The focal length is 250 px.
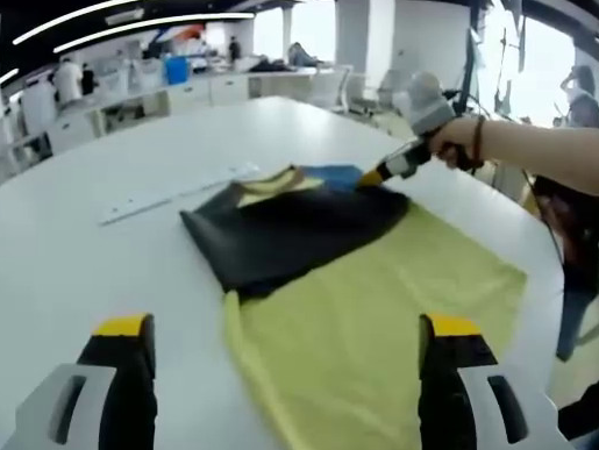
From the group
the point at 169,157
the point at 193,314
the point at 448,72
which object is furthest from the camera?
the point at 448,72

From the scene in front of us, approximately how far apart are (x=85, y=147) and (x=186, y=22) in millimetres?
6086

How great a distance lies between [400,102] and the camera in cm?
28.7

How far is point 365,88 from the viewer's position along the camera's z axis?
331.4cm

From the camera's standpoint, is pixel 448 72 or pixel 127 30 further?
pixel 127 30

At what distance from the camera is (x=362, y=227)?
0.32 m

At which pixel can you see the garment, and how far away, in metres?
(369,312), 0.224 metres

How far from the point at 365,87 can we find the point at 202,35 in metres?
4.25

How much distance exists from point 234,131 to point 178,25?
6238 mm

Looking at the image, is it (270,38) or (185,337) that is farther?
(270,38)

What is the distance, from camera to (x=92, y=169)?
1.440 feet

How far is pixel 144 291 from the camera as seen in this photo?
0.725 feet

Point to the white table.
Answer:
(43, 254)

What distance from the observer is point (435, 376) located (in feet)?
0.22

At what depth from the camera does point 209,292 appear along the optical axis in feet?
0.76

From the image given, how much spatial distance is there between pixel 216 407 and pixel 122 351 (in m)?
0.13

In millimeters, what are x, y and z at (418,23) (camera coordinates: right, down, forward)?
(2176, -3471, 2872)

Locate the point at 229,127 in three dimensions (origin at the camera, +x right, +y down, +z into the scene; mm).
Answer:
(-195, -275, 640)

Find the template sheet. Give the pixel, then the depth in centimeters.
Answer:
(177, 186), 38.5 centimeters

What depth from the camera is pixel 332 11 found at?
11.463 feet
